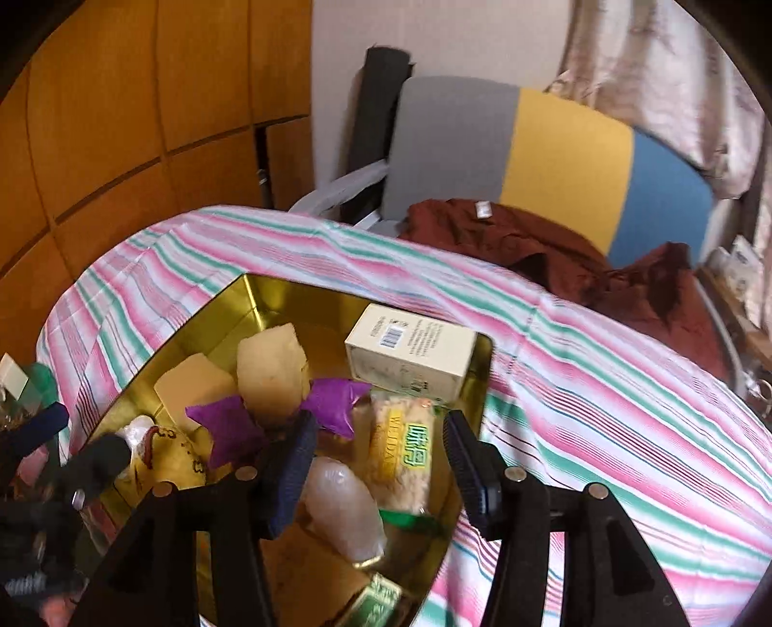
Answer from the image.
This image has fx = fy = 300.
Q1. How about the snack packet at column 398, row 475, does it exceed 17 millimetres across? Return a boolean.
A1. true

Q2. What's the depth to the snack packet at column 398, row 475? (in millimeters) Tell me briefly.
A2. 177 millimetres.

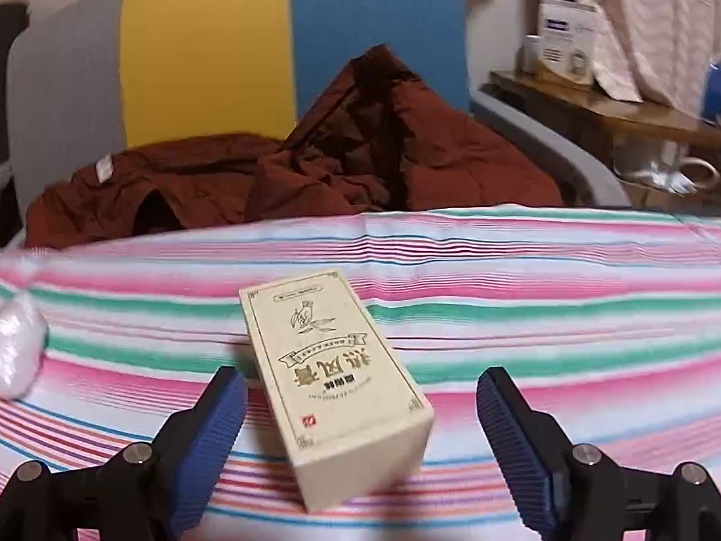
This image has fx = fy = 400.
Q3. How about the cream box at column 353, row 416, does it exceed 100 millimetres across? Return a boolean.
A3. false

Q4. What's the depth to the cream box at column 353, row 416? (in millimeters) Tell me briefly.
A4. 129 millimetres.

